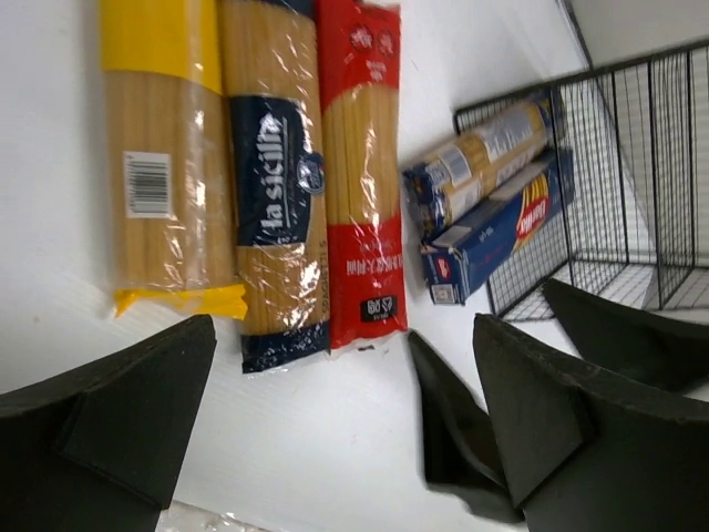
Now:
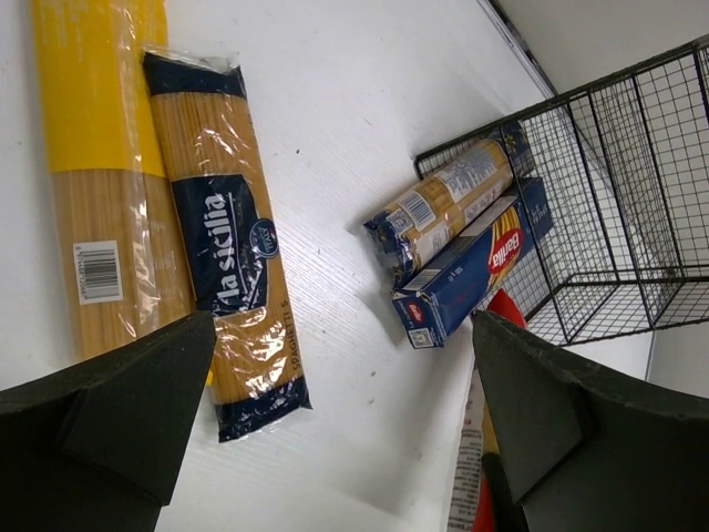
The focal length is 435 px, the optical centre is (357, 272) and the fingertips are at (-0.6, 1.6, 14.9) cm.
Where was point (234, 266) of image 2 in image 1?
[281, 196]
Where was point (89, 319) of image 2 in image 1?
[134, 234]
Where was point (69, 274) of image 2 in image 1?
[116, 183]
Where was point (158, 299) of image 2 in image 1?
[205, 223]
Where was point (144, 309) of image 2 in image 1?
[191, 232]
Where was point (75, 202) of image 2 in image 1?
[129, 106]
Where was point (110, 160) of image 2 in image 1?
[168, 64]
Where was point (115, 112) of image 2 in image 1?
[179, 11]
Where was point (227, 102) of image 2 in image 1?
[294, 20]
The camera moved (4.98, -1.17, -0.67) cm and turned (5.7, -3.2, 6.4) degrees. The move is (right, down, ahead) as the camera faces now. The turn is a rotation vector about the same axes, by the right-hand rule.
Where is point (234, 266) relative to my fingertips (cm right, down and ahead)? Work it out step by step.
Match in image 1: (281, 196)
Lens distortion: small
With the camera's turn undone = (281, 196) rotated by (-5.7, 3.2, -6.4) degrees = (301, 248)
Disparity in x = 301 − 234 = 67 px
Pixels from centre = 301 − 357 = -56 px
Depth = (focal length × move right − pixels from centre × move ahead) / disparity = (435 × 4.98 − (-56) × (-0.67)) / 67 = (2166.3 − 37.52) / 67 = 2128.78 / 67 = 31.8 cm
Right of the camera = (x − centre x) × depth / focal length = (234 − 357) × 31.8 / 435 = -9.0 cm
Down from the camera = (y − centre y) × depth / focal length = (266 − 272) × 31.8 / 435 = -0.4 cm
Offset = (right, down, depth) − fingertips = (-9.0, -0.4, 31.8) − (-0.6, 1.6, 14.9) = (-8.4, -2.0, 16.9) cm
Between the fingers? no
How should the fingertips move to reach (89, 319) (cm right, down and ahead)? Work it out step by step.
Match in image 1: (134, 234)
Lens distortion: small
With the camera's turn undone = (134, 234) rotated by (-5.7, 3.2, -6.4) degrees = (164, 301)
Disparity in x = 164 − 89 = 75 px
Pixels from centre = 164 − 357 = -193 px
Depth = (focal length × move right − pixels from centre × move ahead) / disparity = (435 × 4.98 − (-193) × (-0.67)) / 75 = (2166.3 − 129.31) / 75 = 2036.99 / 75 = 27.2 cm
Right of the camera ≈ -17.0 cm
Down from the camera ≈ 3.0 cm
Offset = (right, down, depth) − fingertips = (-17.0, 3.0, 27.2) − (-0.6, 1.6, 14.9) = (-16.4, 1.4, 12.3) cm
Between the fingers? no
